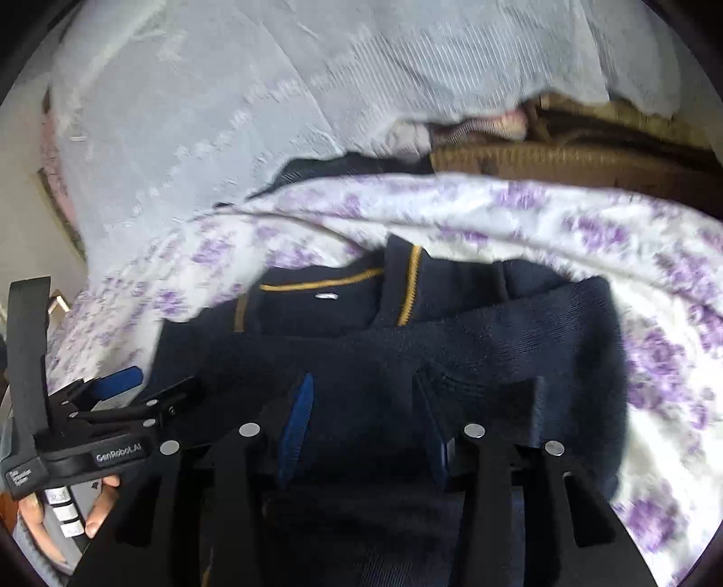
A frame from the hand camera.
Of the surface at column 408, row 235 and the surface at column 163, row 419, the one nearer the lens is the surface at column 163, row 419.
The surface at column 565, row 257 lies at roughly 14.8 centimeters from the camera.
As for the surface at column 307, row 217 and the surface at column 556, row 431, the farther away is the surface at column 307, row 217.
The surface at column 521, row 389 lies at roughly 10.7 centimeters from the camera.
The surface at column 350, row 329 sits 18.4 centimeters from the camera.
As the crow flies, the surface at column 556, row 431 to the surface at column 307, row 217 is 29.4 centimeters.
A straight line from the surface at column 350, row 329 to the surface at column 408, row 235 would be 9.1 centimeters long.
